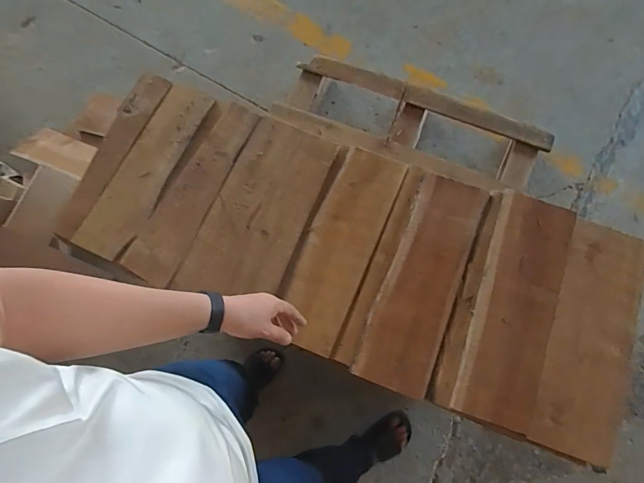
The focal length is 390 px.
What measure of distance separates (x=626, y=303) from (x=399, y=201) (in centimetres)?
55.8

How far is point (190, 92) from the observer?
106.0 cm

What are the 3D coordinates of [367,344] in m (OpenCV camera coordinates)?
(0.100, 0.224, 0.826)

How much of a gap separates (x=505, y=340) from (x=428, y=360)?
0.563 ft

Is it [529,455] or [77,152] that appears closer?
[529,455]

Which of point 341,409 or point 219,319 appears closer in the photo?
point 219,319

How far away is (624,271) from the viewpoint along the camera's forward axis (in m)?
0.857

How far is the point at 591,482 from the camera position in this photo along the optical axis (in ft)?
3.891

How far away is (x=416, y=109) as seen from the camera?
150.3 centimetres

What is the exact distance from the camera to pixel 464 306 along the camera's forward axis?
82.5cm

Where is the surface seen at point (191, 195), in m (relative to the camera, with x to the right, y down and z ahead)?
(-0.326, -0.115, 0.989)

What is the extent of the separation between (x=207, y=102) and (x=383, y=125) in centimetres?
77.8

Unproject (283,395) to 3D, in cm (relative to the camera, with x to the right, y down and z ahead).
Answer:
(-12.9, 52.1, 128.9)

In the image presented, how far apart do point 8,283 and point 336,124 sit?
3.980 ft

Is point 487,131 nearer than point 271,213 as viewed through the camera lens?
No

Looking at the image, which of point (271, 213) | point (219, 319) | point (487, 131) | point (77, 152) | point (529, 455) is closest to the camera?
point (219, 319)

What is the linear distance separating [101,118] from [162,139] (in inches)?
34.08

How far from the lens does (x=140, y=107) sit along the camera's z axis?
111.5 centimetres

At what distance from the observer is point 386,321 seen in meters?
0.836

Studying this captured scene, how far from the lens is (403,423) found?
1.185 m

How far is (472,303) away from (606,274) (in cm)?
32.6

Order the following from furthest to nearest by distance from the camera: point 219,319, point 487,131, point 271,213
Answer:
point 487,131
point 271,213
point 219,319

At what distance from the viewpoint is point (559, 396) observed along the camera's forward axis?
77.8 centimetres
